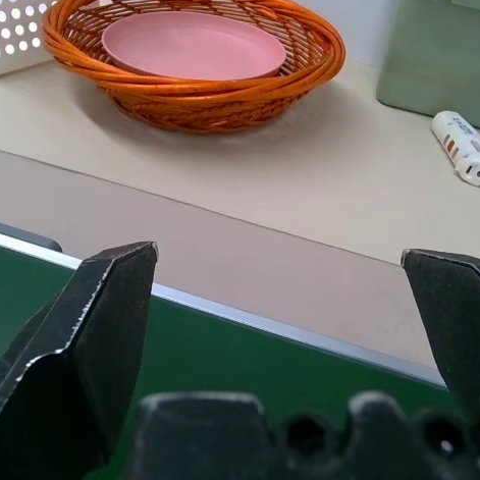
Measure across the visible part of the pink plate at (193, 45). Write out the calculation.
Physical size ≈ 17.3 cm
Edges: (102, 36), (285, 55)
Apparent size = √((285 - 102)² + (55 - 36)²) = 184 px
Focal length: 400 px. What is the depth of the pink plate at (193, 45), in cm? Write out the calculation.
Distance = focal length × physical size / apparent size = 400 × 17.3 / 184 = 37.6 cm
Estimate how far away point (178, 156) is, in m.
0.307
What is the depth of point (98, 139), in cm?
30.7
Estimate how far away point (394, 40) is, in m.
0.380
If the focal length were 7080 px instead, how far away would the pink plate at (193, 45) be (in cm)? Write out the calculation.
Distance = focal length × physical size / apparent size = 7080 × 17.3 / 184 = 665.7 cm
